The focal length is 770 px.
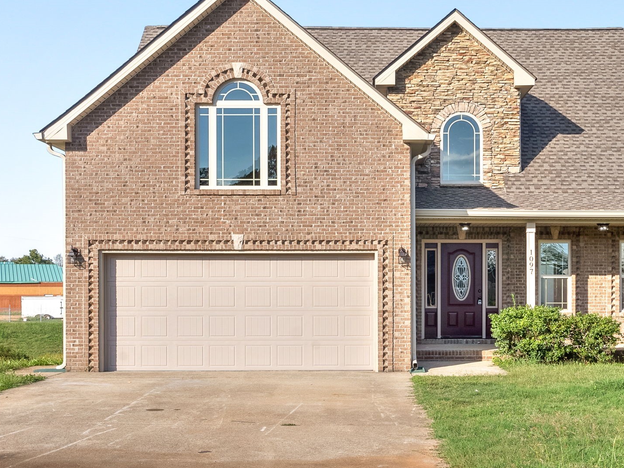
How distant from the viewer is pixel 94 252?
49.5 ft

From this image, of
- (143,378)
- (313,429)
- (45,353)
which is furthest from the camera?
(45,353)

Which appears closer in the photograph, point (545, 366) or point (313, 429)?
point (313, 429)

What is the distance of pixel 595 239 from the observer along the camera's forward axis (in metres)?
17.4

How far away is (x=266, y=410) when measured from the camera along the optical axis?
1078cm

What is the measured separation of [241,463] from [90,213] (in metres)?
8.63

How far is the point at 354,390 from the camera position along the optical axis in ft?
41.4

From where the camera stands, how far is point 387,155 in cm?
1485

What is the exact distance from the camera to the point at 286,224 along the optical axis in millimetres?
14954

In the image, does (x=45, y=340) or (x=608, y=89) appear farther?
(x=45, y=340)

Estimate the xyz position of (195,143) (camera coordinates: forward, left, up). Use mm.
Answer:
(15121, 2257, 1765)

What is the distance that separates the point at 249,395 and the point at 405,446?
426cm

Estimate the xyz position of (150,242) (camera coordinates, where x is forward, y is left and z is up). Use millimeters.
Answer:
(15070, 3110, -169)

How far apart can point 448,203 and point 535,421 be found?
7908mm

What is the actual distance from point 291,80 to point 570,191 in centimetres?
679

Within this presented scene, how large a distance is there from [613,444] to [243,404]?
18.4ft

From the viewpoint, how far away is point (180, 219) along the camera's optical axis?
1504 centimetres

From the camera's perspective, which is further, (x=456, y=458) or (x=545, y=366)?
(x=545, y=366)

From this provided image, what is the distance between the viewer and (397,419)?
33.0 feet

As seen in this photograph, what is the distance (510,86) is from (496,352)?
624 centimetres

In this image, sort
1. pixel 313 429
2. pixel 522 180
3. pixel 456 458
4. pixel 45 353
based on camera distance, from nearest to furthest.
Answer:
pixel 456 458 → pixel 313 429 → pixel 522 180 → pixel 45 353

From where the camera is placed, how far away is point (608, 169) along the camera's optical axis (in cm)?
1748

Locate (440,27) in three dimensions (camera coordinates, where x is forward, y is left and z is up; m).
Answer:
(17.58, -2.95, 4.75)
